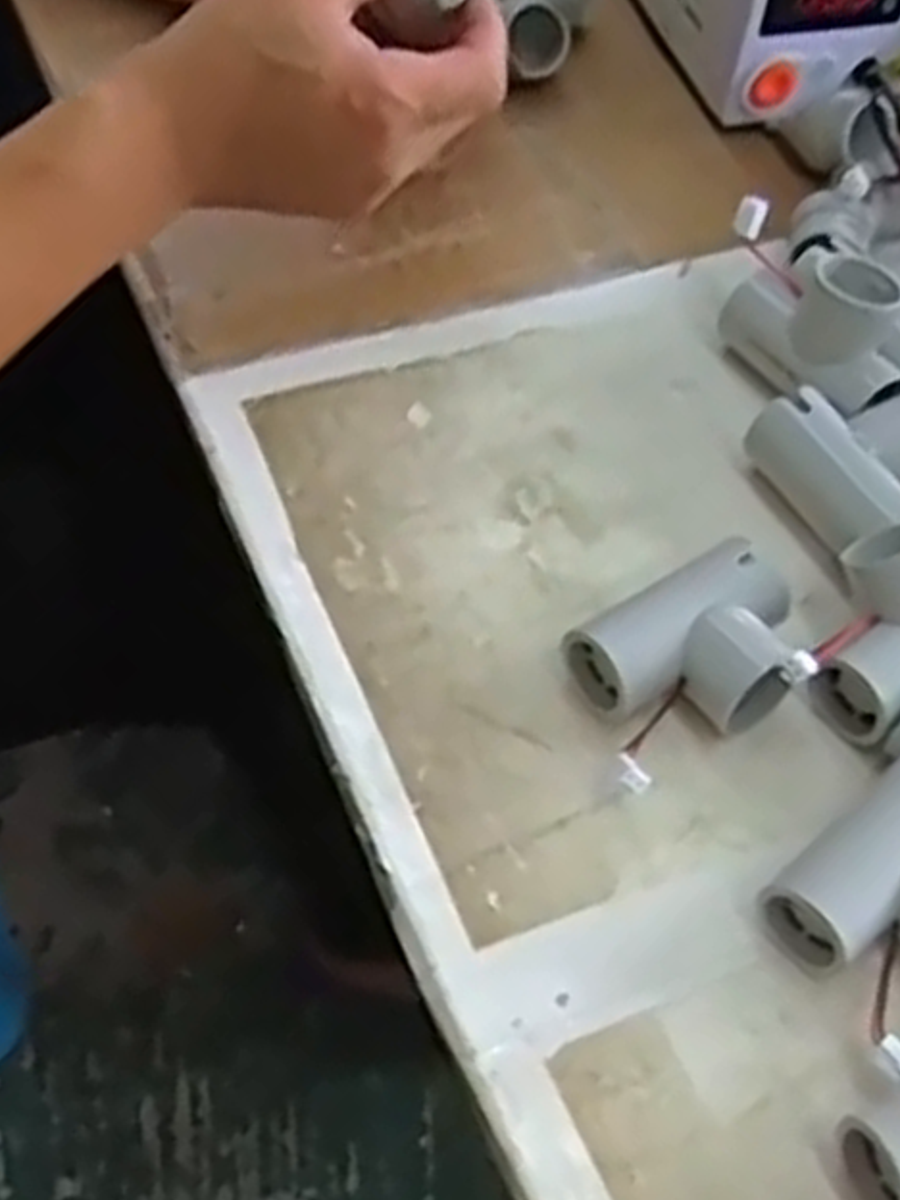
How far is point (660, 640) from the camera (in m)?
0.468
